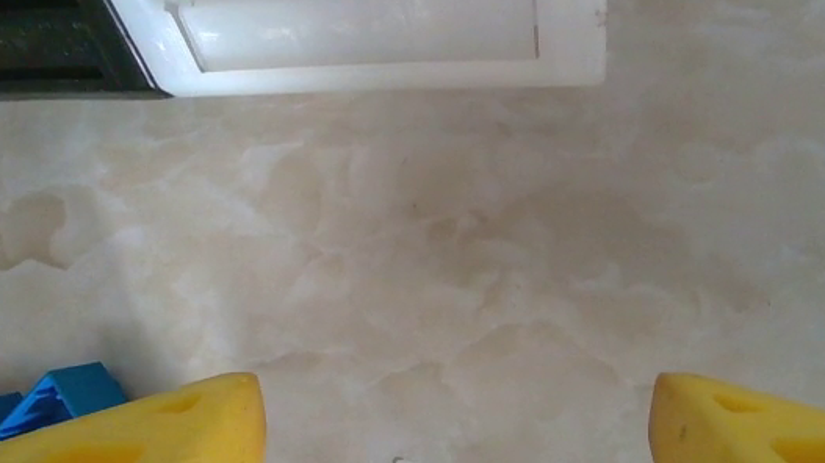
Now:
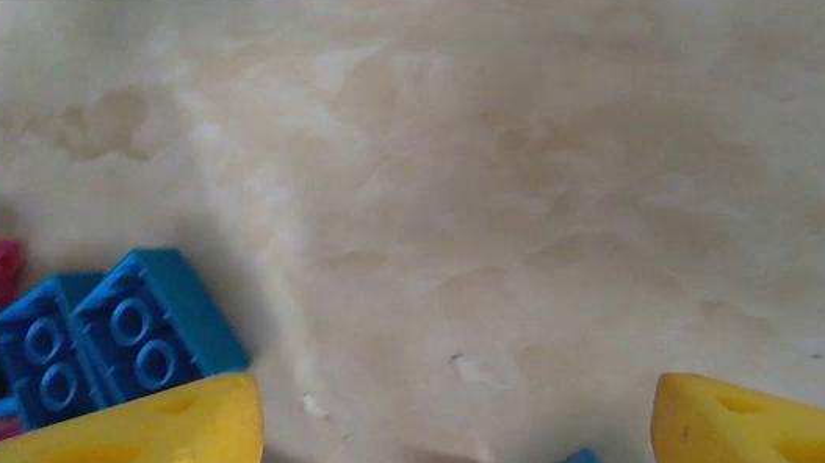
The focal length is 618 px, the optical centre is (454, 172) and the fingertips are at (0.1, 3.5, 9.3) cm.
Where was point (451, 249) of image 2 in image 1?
[386, 346]
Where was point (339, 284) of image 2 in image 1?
[273, 389]
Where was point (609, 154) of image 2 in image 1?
[536, 241]
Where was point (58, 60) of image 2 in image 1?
out of view
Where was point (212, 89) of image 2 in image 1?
[132, 191]
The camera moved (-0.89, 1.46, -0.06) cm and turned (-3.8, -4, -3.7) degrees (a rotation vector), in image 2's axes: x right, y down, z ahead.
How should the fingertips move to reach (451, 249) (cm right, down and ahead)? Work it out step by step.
In image 1: (386, 346)
Lens distortion: small
Without the rotation = (386, 346) rotated by (3.8, 4, 3.7) degrees = (421, 298)
Disparity in y = 298 - 249 = 49 px
Pixels from centre = 298 - 172 = 126 px
Depth = (focal length × move down - pixels from centre × move ahead) / disparity = (618 × 1.46 - 126 × (-0.06)) / 49 = (902.28 - (-7.56)) / 49 = 909.84 / 49 = 18.6 cm
Right of the camera = (x - centre x) × depth / focal length = (451 - 454) × 18.6 / 618 = -0.1 cm
Down from the camera = (y - centre y) × depth / focal length = (249 - 172) × 18.6 / 618 = 2.3 cm
Offset = (right, down, depth) - fingertips = (-0.1, 2.3, 18.6) - (0.1, 3.5, 9.3) = (-0.2, -1.2, 9.3) cm
If I closed now, would that point be between the fingertips? no
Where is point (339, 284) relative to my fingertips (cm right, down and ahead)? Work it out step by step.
In image 1: (273, 389)
Lens distortion: small
Without the rotation = (273, 389) rotated by (3.8, 4, 3.7) degrees = (310, 330)
Disparity in y = 330 - 284 = 46 px
Pixels from centre = 330 - 172 = 158 px
Depth = (focal length × move down - pixels from centre × move ahead) / disparity = (618 × 1.46 - 158 × (-0.06)) / 46 = (902.28 - (-9.48)) / 46 = 911.76 / 46 = 19.8 cm
Right of the camera = (x - centre x) × depth / focal length = (339 - 454) × 19.8 / 618 = -3.7 cm
Down from the camera = (y - centre y) × depth / focal length = (284 - 172) × 19.8 / 618 = 3.6 cm
Offset = (right, down, depth) - fingertips = (-3.7, 3.6, 19.8) - (0.1, 3.5, 9.3) = (-3.8, 0.1, 10.5) cm
If I closed now, would that point be between the fingertips? no
